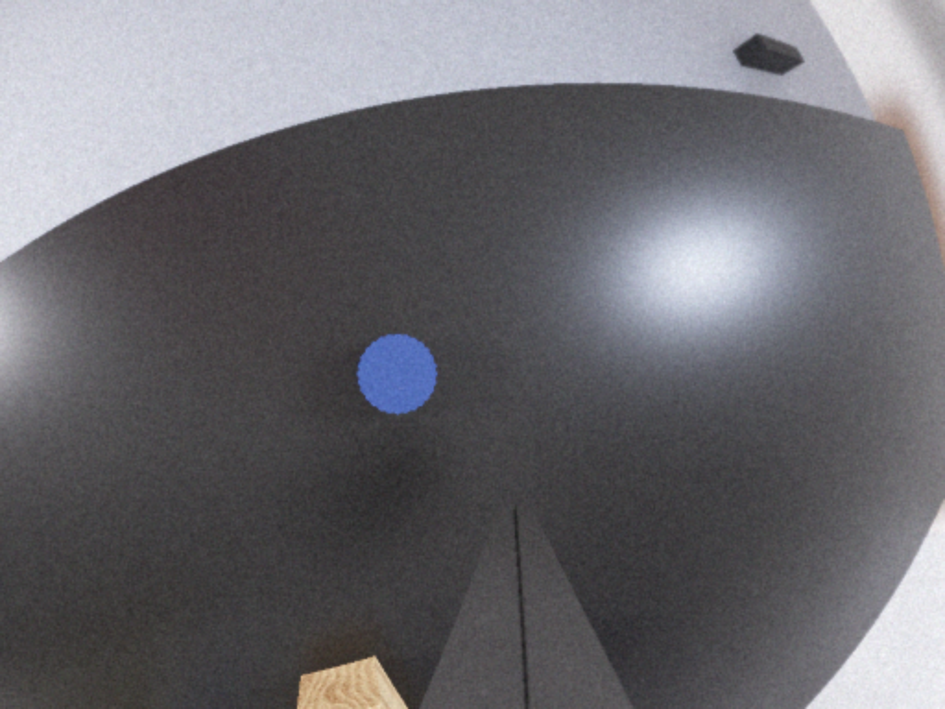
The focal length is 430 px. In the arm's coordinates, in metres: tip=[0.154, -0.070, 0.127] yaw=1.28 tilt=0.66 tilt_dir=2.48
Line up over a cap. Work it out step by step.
Cap: at (397, 373)
Where the gripper would land, going straight down: (455, 459)
Gap right in the picture ≈ -0.025 m
Gap up in the picture ≈ 0.034 m
Picture right, in the arm's axes = (cos(yaw), sin(yaw)) = (cos(1.28), sin(1.28)) = (0.287, 0.958)
Picture up, in the arm's axes = (-sin(yaw), cos(yaw)) = (-0.958, 0.287)
Move = gap right × picture right + gap up × picture up = -0.025 × (0.287, 0.958) + 0.034 × (-0.958, 0.287) = (-0.040, -0.014) m
Target = tip + move = (0.154, -0.070) + (-0.040, -0.014) = (0.114, -0.084) m
Length of the move = √((-0.040)² + (-0.014)²) = 0.042 m
Lined up before moving (within 0.02 m)? 0.042 ≥ 0.02, so no
